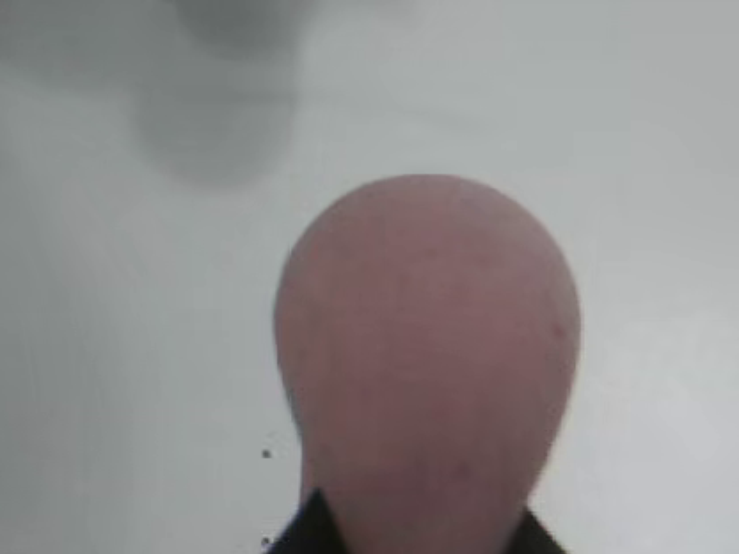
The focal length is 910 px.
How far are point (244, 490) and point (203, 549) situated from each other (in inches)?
0.99

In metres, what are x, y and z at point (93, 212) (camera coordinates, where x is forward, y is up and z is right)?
(0.298, 0.021, -0.089)

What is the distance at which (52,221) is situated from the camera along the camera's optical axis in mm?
300

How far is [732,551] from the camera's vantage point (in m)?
0.310

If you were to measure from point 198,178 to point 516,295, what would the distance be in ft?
0.358

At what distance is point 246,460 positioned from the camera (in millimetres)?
312

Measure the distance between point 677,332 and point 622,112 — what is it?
2.94 inches

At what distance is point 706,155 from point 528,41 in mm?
67

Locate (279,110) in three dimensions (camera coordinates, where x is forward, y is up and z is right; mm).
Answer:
(290, 53, -29)

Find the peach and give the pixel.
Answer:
[423, 366]

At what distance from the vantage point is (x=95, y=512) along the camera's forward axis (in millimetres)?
317

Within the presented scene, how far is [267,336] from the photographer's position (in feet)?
0.995

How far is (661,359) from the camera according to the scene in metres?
0.299

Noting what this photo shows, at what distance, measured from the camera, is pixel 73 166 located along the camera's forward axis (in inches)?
11.65

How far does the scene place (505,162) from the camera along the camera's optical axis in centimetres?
28.9
